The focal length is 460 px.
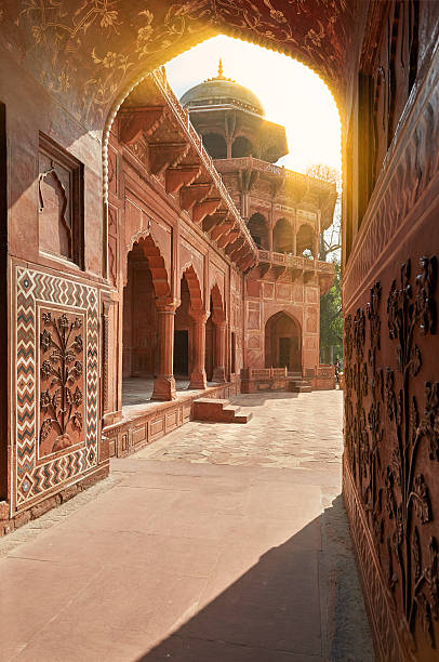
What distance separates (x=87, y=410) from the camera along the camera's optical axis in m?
3.71

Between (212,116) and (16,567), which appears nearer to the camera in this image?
(16,567)

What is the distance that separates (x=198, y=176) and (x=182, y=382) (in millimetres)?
6433

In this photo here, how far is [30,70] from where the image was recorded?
9.96 feet

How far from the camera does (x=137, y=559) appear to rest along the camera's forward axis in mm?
2316

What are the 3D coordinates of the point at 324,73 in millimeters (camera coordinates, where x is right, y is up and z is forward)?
(837, 2049, 3650)

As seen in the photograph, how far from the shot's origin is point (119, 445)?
239 inches

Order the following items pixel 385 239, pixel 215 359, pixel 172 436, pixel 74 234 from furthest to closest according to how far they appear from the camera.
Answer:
pixel 215 359, pixel 172 436, pixel 74 234, pixel 385 239

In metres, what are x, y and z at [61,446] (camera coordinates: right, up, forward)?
(-1.14, -0.83, 3.29)

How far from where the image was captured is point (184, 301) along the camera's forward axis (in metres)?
15.1

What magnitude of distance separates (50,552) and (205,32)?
14.1ft

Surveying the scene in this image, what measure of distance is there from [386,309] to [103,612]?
1611 mm

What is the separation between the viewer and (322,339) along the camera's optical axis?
2689cm

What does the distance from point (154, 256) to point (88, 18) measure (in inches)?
194

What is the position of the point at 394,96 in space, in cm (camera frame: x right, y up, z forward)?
(62, 83, 163)

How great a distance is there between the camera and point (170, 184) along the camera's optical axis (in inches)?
325

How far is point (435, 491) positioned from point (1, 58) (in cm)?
317

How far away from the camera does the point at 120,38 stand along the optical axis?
12.3 ft

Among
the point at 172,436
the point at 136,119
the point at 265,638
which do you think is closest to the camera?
the point at 265,638

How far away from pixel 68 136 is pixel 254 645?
3.43m

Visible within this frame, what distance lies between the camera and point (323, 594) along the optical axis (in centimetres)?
200

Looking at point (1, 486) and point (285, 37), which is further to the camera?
point (285, 37)

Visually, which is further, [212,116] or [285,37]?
[212,116]
